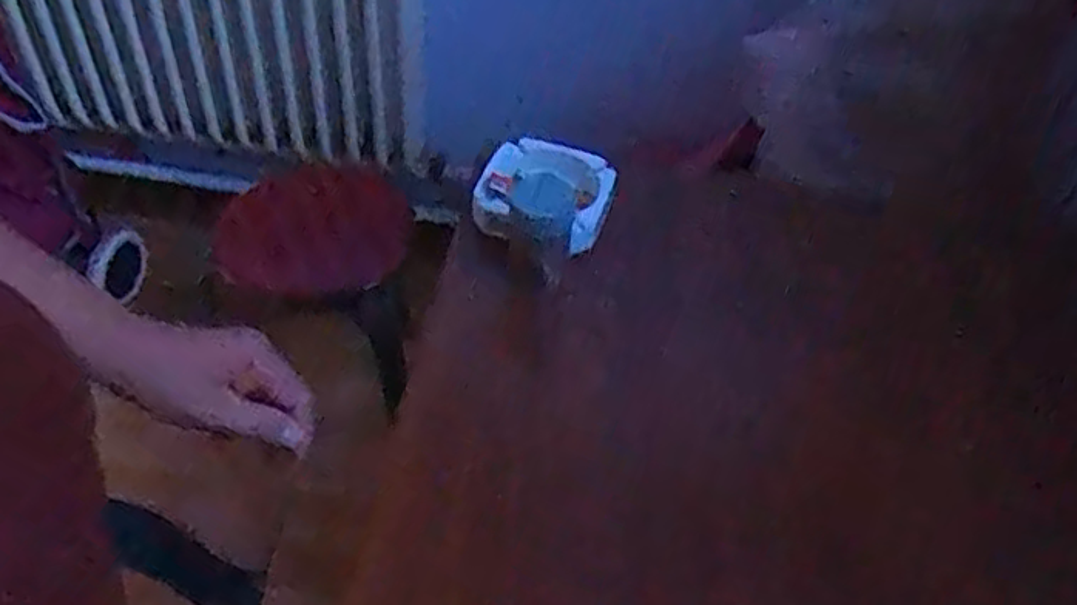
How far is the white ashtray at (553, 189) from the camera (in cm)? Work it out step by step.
Opposite edges: (477, 180), (607, 213)
Actual span ≈ 11.6 cm
Span in the image = √((607 - 477)² + (213 - 180)²) = 134 px
Focal length ≈ 880 px
Distance = focal length · actual span / span in the image = 880 · 11.6 / 134 = 76.2 cm
